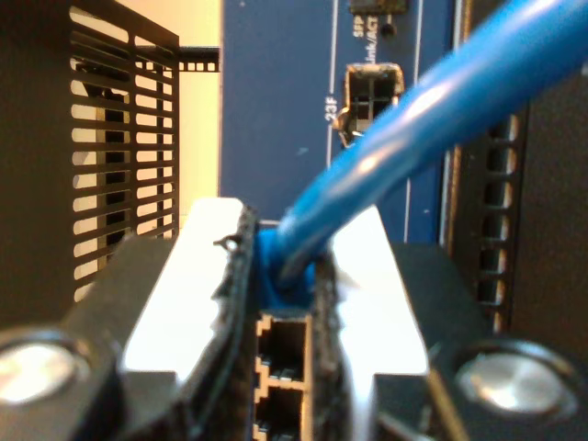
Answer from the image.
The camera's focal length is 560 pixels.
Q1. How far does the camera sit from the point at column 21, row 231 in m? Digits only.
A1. 0.311

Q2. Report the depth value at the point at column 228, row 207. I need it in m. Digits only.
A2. 0.106

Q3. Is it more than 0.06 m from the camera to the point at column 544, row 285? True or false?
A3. true

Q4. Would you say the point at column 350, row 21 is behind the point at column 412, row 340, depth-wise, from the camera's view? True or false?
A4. true

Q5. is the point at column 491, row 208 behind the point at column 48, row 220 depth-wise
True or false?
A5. false

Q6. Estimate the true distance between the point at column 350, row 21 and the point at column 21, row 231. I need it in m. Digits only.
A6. 0.261

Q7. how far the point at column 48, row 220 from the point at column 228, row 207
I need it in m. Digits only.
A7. 0.268

